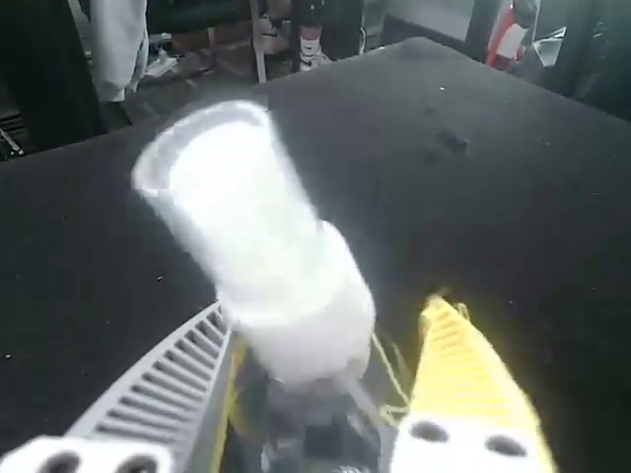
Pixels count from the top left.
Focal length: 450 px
Prompt: how far is the point at 506,256 from the point at 183,267 in real life
Round it.
Response: Roughly 7 inches.

Prompt: Of the point at 342,221 and the point at 434,165, which lies nearer to the camera?
Response: The point at 342,221.

Prompt: If you stretched a string from the point at 513,216 straight to the point at 342,221, how long would it be? Round it.
Response: Roughly 4 inches.

